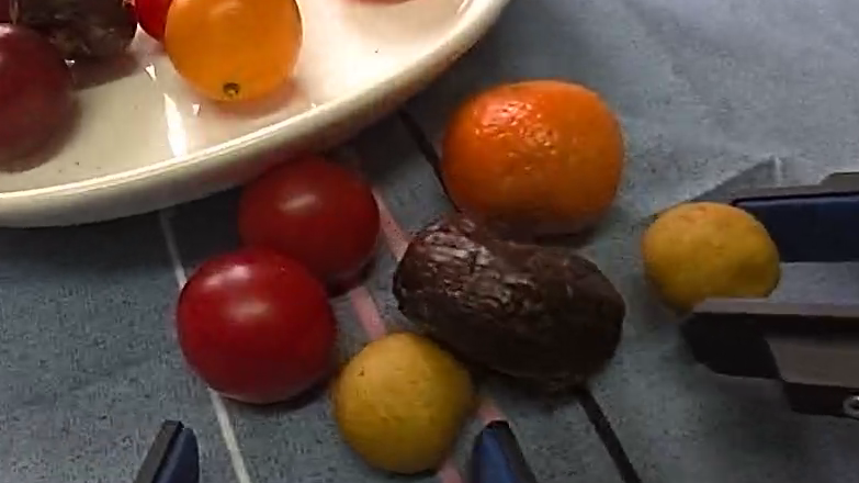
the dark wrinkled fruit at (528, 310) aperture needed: 0.9 in
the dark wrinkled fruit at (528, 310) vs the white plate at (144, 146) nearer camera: The dark wrinkled fruit
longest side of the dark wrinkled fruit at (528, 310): 1.7 in
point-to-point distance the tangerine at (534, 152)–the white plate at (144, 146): 4.1 in
